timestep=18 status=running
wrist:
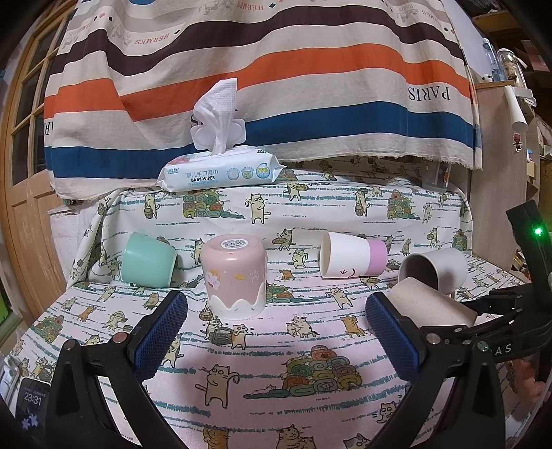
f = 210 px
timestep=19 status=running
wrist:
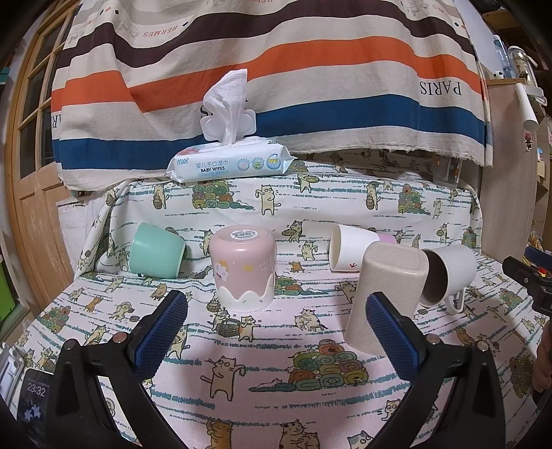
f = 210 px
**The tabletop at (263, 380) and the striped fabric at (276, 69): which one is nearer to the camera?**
tabletop

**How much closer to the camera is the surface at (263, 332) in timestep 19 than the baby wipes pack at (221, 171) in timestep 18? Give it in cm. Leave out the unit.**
10.9

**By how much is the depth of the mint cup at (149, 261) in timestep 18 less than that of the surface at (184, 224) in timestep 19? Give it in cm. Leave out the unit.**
6.9

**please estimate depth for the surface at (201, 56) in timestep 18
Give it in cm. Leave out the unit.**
28.7

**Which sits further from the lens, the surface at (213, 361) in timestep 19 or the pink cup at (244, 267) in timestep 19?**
pink cup at (244, 267) in timestep 19

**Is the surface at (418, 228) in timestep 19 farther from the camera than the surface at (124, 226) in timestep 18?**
yes

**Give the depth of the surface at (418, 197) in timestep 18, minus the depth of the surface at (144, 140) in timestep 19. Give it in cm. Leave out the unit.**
6.9

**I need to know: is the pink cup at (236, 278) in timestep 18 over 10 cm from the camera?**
yes

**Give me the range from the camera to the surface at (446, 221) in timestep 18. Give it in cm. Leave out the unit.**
43.3

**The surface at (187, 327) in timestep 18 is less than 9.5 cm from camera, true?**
no

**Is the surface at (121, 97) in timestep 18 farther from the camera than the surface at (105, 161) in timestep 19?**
no

